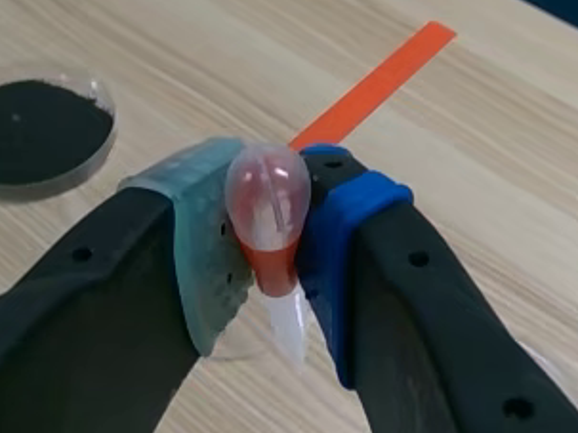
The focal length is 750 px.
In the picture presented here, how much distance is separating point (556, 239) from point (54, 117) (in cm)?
27.4

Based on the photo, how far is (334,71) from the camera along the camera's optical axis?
0.44 meters

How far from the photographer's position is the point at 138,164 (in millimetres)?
395

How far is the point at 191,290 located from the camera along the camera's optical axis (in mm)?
105

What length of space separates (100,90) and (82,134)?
34 millimetres

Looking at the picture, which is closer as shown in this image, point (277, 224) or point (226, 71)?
point (277, 224)

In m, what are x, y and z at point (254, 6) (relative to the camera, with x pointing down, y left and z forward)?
(-0.135, 0.022, 0.475)

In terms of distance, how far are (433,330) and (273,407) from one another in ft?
0.85

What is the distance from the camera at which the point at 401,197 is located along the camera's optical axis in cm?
10.0

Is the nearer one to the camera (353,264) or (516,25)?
(353,264)

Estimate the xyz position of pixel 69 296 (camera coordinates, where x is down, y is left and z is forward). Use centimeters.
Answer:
(0.8, 2.3, 8.0)

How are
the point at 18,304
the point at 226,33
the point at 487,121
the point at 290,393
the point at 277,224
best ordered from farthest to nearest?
the point at 226,33
the point at 487,121
the point at 290,393
the point at 277,224
the point at 18,304

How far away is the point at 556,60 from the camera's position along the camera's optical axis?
465mm

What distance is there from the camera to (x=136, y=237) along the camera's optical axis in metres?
0.09

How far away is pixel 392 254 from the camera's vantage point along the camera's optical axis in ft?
0.28

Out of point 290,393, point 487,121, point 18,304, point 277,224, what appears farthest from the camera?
point 487,121

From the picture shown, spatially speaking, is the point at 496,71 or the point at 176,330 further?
the point at 496,71

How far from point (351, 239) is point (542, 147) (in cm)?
35.6

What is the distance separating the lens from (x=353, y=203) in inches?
3.82

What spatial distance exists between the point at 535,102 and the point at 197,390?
0.26 m

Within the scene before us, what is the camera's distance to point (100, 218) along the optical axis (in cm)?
9.6

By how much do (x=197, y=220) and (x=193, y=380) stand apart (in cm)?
23.6

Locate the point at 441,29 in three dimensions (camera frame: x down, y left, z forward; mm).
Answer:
(-122, -100, 474)
